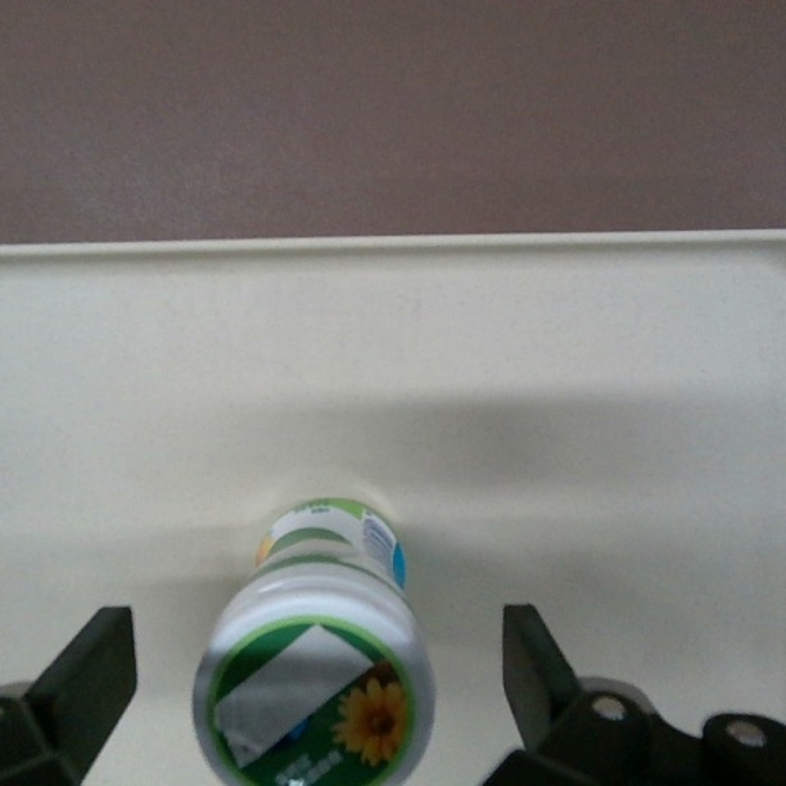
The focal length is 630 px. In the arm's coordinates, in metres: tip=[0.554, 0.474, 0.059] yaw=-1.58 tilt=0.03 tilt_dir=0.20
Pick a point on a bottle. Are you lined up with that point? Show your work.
Bottle: at (315, 678)
Where the gripper would land: (321, 610)
Gap right in the picture ≈ 0.000 m
Gap up in the picture ≈ -0.007 m
Picture right, in the arm's axes = (cos(yaw), sin(yaw)) = (cos(-1.58), sin(-1.58)) = (-0.009, -1.000)
Picture up, in the arm's axes = (-sin(yaw), cos(yaw)) = (1.000, -0.009)
Move = gap right · picture right + gap up · picture up = 0.000 · (-0.009, -1.000) + (-0.007) · (1.000, -0.009) = (-0.007, 0.000) m
New position = tip + move = (0.554, 0.474) + (-0.007, 0.000) = (0.547, 0.474) m
Distance to move = √((-0.007)² + 0.000²) = 0.007 m
Lined up (within 0.02 m)? 0.007 < 0.02, so yes
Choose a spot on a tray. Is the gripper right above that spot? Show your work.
Tray: at (606, 429)
Where the gripper would land: (321, 610)
Gap right in the picture ≈ 0.095 m
Gap up in the picture ≈ 0.034 m
Picture right, in the arm's axes = (cos(yaw), sin(yaw)) = (cos(-1.58), sin(-1.58)) = (-0.009, -1.000)
Picture up, in the arm's axes = (-sin(yaw), cos(yaw)) = (1.000, -0.009)
Move = gap right · picture right + gap up · picture up = 0.095 · (-0.009, -1.000) + 0.034 · (1.000, -0.009) = (0.033, -0.095) m
New position = tip + move = (0.554, 0.474) + (0.033, -0.095) = (0.587, 0.379) m
Distance to move = √(0.033² + (-0.095)²) = 0.101 m
Lined up (within 0.02 m)? 0.101 ≥ 0.02, so no
